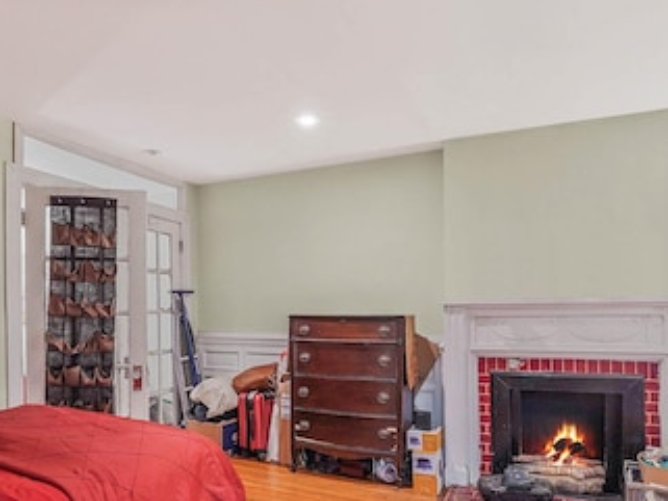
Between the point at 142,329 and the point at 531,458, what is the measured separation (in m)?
2.94

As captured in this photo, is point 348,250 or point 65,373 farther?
point 348,250

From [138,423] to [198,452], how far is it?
418 mm

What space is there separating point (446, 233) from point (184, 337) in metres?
2.56

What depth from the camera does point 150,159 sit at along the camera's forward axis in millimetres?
4286

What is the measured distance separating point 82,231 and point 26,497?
2.42 meters

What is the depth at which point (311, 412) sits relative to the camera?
3887 millimetres

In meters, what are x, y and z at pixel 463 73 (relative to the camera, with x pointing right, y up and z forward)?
(0.68, 0.92, 2.88)

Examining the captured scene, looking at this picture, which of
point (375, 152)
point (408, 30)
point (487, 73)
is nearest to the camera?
point (408, 30)

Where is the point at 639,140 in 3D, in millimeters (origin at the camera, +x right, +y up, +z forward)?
(1954, 683, 3459)

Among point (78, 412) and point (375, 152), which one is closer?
point (78, 412)

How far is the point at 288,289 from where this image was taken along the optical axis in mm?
4756

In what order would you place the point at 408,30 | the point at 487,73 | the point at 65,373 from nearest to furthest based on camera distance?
the point at 408,30 → the point at 487,73 → the point at 65,373

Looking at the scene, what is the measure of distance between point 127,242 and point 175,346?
4.29ft

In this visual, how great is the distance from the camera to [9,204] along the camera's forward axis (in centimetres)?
331

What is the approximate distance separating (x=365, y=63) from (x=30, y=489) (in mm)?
2385

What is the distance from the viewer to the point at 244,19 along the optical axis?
2313mm

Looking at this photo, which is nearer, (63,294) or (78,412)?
(78,412)

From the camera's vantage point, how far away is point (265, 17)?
230 centimetres

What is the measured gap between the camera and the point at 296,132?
371cm

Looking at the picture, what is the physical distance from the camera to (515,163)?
3.73m

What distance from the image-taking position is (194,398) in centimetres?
439

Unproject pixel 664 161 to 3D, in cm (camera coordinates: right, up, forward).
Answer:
(208, 54, 339)
